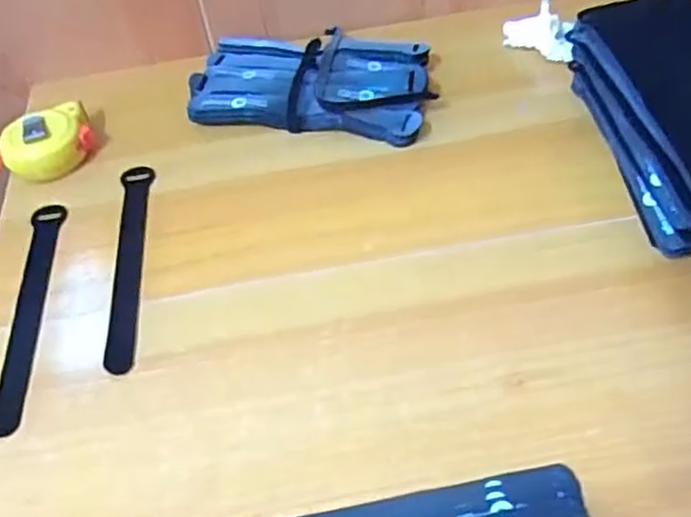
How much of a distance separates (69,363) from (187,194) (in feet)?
0.532

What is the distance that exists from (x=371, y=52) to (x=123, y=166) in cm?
23.8

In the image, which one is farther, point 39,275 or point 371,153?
point 371,153

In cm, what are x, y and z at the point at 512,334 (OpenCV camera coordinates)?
(11.0, 5.0, 44.9)

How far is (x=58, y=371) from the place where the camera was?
45.2 cm

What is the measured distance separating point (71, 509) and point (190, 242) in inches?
8.07

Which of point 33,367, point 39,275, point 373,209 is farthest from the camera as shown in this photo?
point 373,209

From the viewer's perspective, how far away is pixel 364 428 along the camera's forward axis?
422 mm

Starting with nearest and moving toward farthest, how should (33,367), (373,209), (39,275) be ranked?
(33,367)
(39,275)
(373,209)

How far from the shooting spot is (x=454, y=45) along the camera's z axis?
0.637m

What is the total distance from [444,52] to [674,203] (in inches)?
10.92

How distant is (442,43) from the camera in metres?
0.639

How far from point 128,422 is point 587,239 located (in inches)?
13.05

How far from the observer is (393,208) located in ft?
1.844

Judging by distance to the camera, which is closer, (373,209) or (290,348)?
(290,348)

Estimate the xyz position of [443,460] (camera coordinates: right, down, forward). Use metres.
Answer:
(0.058, 0.119, 0.404)

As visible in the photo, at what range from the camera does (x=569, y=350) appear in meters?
0.433

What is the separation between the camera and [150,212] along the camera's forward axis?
535 millimetres

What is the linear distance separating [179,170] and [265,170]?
7.1 centimetres

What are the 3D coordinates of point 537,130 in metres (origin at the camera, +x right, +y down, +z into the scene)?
(0.161, -0.107, 0.572)

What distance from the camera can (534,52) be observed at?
613 millimetres

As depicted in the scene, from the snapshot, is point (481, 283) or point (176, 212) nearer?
point (481, 283)

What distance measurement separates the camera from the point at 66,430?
427 mm
